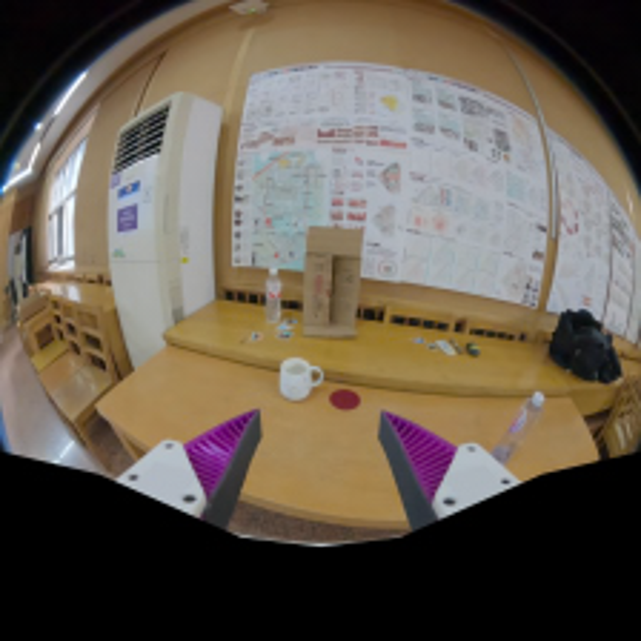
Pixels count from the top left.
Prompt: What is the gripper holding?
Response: The gripper isn't holding anything; its jaws are open and empty.

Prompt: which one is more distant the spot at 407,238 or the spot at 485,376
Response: spot at 407,238

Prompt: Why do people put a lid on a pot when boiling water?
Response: A lid traps heat, so the water boils faster.

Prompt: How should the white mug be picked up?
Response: Grip it gently by the handle or around its sides, keeping it upright.

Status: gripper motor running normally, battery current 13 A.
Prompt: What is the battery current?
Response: 13 A

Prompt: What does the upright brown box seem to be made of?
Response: Cardboard

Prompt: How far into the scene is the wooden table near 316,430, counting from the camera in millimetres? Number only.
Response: 589

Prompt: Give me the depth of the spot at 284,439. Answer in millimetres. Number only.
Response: 553

